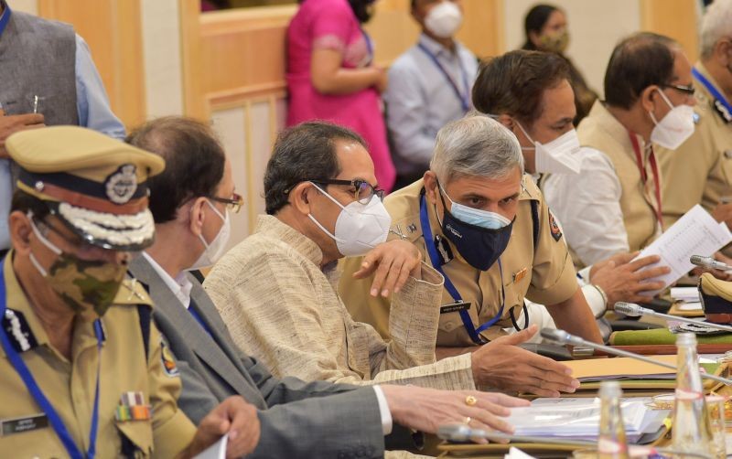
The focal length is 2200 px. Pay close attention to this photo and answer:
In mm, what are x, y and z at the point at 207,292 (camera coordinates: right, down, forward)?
(-340, 134, 4703)

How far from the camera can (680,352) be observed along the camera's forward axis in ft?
11.9

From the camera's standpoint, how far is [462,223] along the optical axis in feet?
17.7

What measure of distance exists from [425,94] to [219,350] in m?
7.51

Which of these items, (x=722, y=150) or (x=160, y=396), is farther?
(x=722, y=150)

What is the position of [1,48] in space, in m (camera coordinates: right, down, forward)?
(-0.97, -0.48, 5.83)

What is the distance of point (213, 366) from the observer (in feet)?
13.6

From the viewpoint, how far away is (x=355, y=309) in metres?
5.52

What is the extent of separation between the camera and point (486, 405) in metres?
4.18

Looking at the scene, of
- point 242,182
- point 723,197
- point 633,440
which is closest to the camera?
point 633,440

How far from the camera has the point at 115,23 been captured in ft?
28.9

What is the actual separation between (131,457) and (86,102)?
265cm

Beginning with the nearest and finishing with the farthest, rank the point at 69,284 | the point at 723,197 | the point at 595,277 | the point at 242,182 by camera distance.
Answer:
1. the point at 69,284
2. the point at 595,277
3. the point at 723,197
4. the point at 242,182

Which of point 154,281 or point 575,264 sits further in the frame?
point 575,264

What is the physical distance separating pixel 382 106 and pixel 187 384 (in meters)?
8.17

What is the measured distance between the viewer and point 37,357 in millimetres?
3471

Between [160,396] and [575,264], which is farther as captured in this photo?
[575,264]

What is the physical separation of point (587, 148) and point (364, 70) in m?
3.81

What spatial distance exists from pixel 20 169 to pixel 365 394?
1070 millimetres

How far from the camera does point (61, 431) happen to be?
11.2 ft

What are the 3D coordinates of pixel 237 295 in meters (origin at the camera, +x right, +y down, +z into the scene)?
(-0.28, 0.14, 4.72)

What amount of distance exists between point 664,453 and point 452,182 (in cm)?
189

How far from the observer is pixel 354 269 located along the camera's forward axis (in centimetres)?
558
